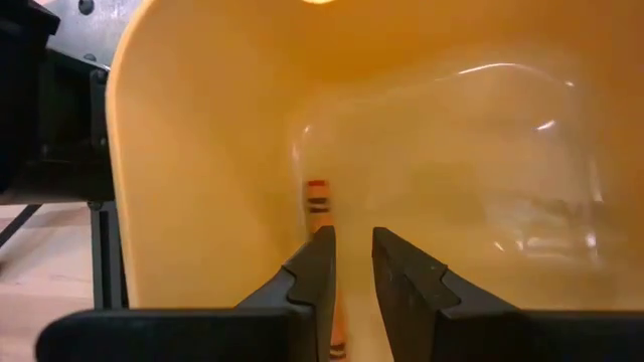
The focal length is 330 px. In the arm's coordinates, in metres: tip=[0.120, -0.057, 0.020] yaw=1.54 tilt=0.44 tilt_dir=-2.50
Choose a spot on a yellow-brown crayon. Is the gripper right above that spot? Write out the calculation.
Yellow-brown crayon: pixel (318, 191)
Spot straight below the gripper: (368, 228)
Offset right in the picture ≈ -0.021 m
Offset up in the picture ≈ 0.015 m
Picture right, in the arm's axes = (cos(yaw), sin(yaw)) = (cos(1.54), sin(1.54)) = (0.031, 1.000)
Picture up, in the arm's axes = (-sin(yaw), cos(yaw)) = (-1.000, 0.031)
Move = offset right * picture right + offset up * picture up = -0.021 * (0.031, 1.000) + 0.015 * (-1.000, 0.031) = (-0.016, -0.021) m
New position = tip + move = (0.120, -0.057) + (-0.016, -0.021) = (0.104, -0.078) m
Distance to move = sqrt((-0.016)^2 + (-0.021)^2) = 0.026 m
Lined up (within 0.02 m)? 0.026 >= 0.02, so no
